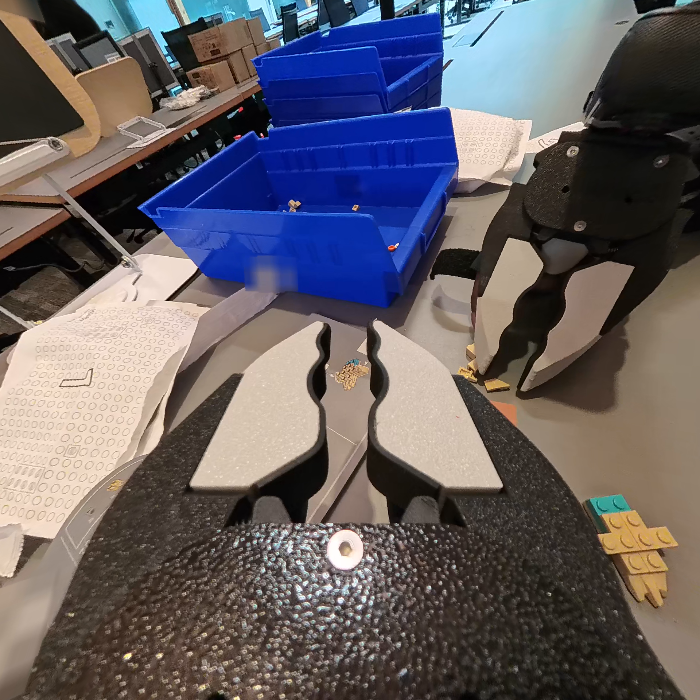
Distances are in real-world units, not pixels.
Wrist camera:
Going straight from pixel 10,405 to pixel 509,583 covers 0.389 metres.
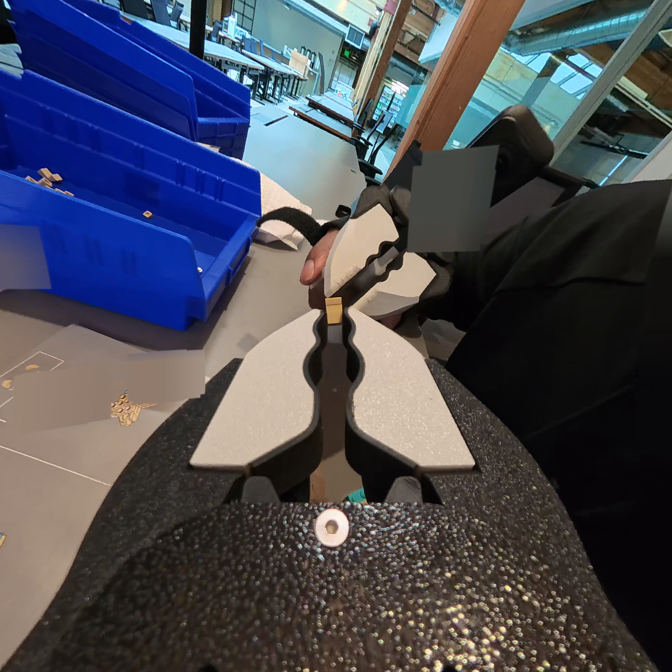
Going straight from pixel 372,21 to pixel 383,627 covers 7.307 metres.
